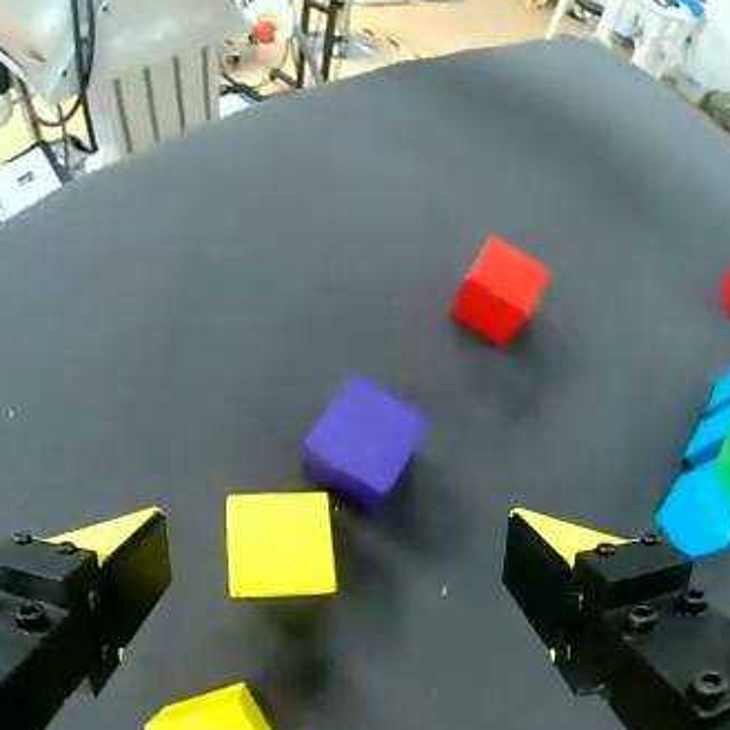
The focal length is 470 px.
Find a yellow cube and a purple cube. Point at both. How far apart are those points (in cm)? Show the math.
Yellow cube: pixel (278, 533), depth ~ 12.6 cm
Purple cube: pixel (367, 436), depth ~ 14.5 cm
Difference in the image plane ~ 3.6 cm
Depth difference = 14.5 - 12.6 = 1.9 cm
Straight-line distance = sqrt(difference in the image plane**2 + depth difference**2) = sqrt(3.6**2 + 1.9**2) = 4.1 cm
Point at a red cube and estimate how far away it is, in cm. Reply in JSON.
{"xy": [504, 285], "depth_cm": 18.7}
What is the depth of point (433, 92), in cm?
31.8
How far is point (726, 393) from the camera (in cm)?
19.6
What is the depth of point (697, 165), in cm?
35.9
